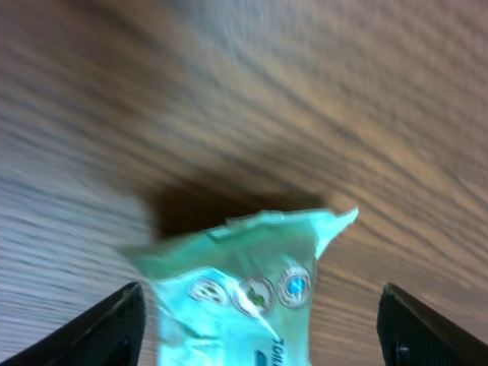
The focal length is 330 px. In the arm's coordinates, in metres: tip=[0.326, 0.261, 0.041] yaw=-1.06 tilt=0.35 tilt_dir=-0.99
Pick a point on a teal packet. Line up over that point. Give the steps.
Teal packet: pixel (230, 275)
Where the gripper would land: (249, 282)
Gap right in the image ≈ -0.005 m
Gap up in the image ≈ 0.003 m
Image right, in the arm's axes = (cos(yaw), sin(yaw)) = (cos(-1.06), sin(-1.06)) = (0.489, -0.872)
Image up, in the arm's axes = (-sin(yaw), cos(yaw)) = (0.872, 0.489)
Move = gap right · image right + gap up · image up = -0.005 · (0.489, -0.872) + 0.003 · (0.872, 0.489) = (0.000, 0.006) m
Target = tip + move = (0.326, 0.261) + (0.000, 0.006) = (0.326, 0.267) m
Length of the move = √(0.000² + 0.006²) = 0.006 m
Lined up to begin with (within 0.02 m)? 0.006 < 0.02, so yes
